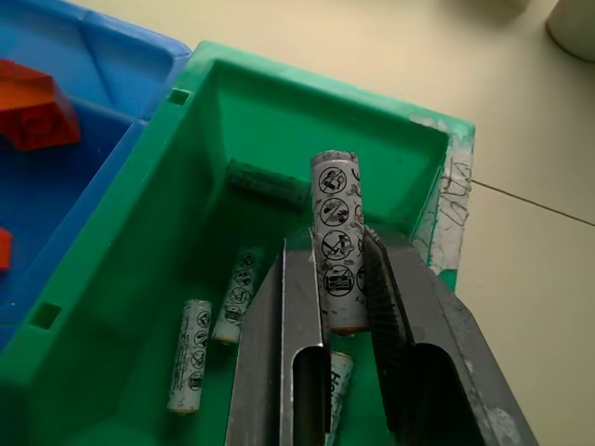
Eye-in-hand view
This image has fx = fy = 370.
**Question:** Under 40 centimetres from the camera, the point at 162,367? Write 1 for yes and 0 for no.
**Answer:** 1

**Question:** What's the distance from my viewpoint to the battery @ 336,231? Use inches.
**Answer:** About 3.6 inches

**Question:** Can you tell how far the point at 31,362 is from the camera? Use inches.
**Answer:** About 3.8 inches

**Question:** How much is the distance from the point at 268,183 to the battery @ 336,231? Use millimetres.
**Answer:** About 115 millimetres

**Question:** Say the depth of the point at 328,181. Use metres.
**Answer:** About 0.096 metres

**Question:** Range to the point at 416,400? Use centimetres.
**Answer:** About 6.1 centimetres

